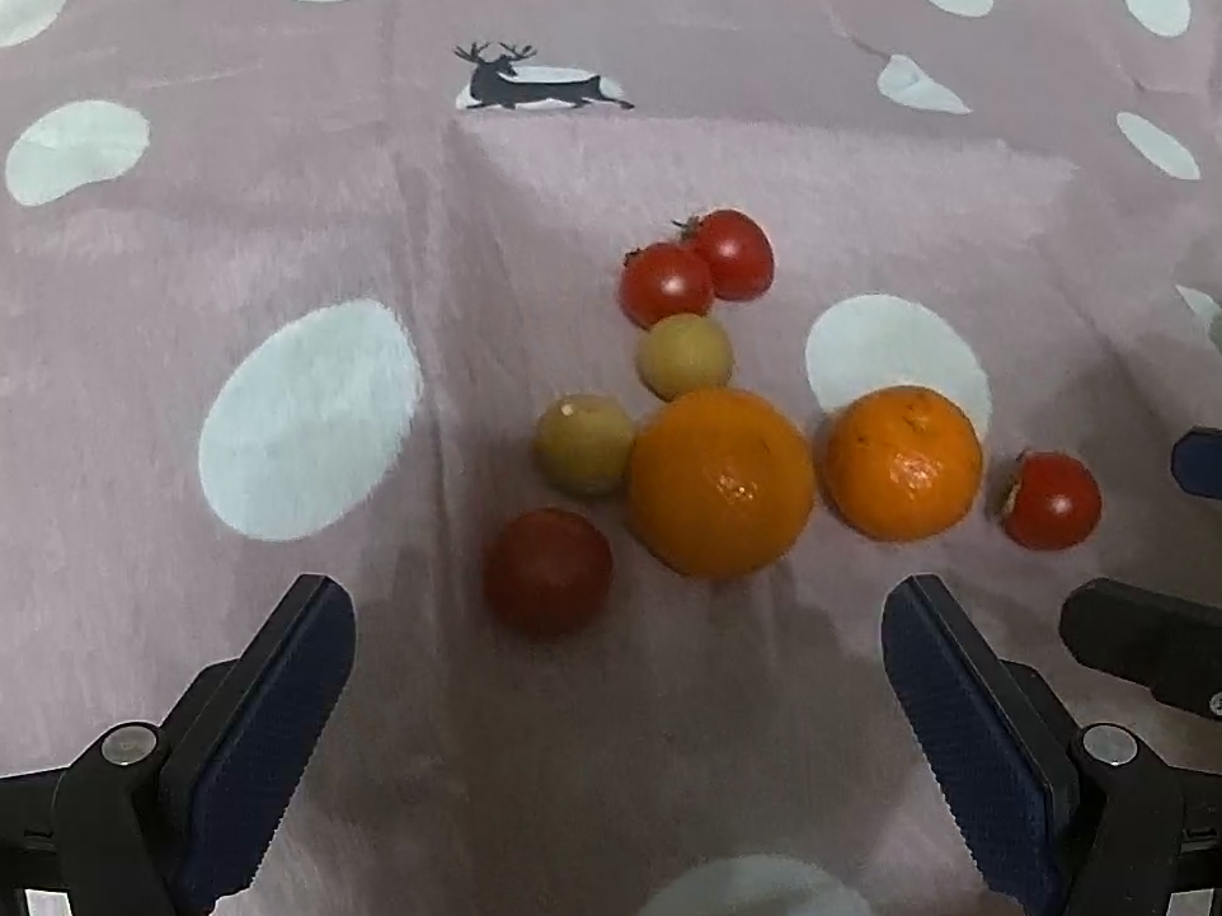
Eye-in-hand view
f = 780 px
Q: Distance between the spotted cloth at pixel (x=121, y=292) and the larger orange at pixel (x=720, y=483) please
A: 197 mm B: 299 mm
A: A: 197 mm
Q: check: width of the dark red tomato at pixel (x=549, y=572) < 50 mm?
A: Yes B: No
A: A: Yes
Q: depth check: the dark red tomato at pixel (x=549, y=572) vs the spotted cloth at pixel (x=121, y=292), which is farther
A: the spotted cloth B: the dark red tomato
A: A: the spotted cloth
